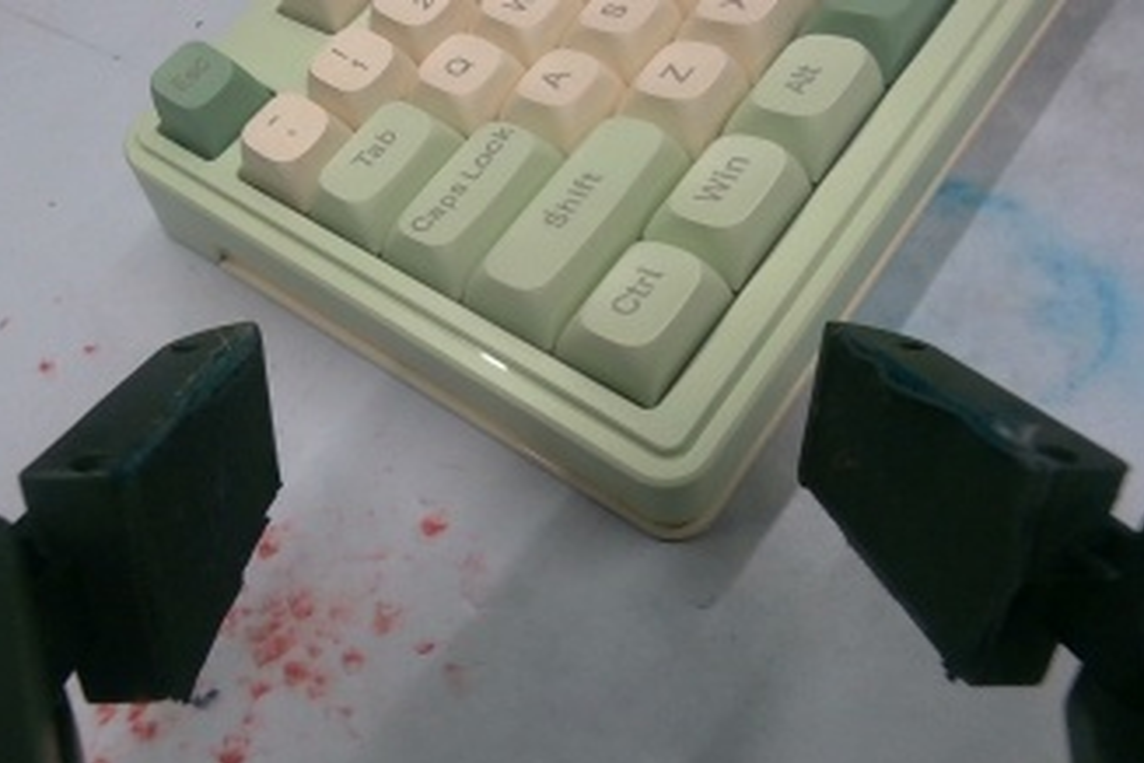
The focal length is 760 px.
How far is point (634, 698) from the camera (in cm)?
11.3
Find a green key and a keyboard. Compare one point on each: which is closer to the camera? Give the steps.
Green key: at (208, 96), depth ~ 14.6 cm
Keyboard: at (575, 197), depth ~ 12.0 cm
Comparison: 12.0 < 14.6
Closer: keyboard
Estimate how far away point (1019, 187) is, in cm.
13.3
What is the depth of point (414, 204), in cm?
12.8
